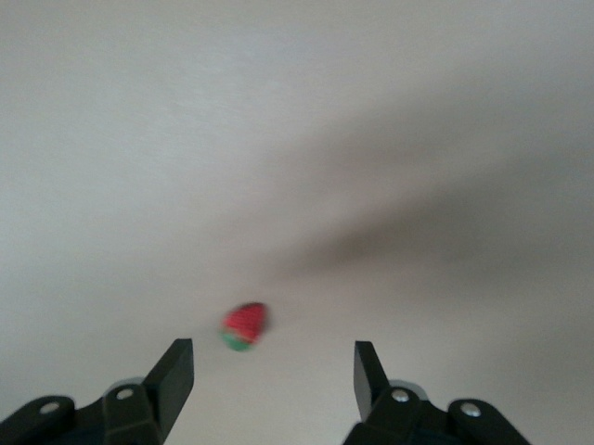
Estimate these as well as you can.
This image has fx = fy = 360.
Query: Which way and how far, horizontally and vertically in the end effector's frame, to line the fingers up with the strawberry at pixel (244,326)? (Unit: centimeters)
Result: Left: 3.4cm and down: 4.2cm
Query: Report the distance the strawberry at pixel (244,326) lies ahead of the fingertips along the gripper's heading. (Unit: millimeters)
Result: 133mm
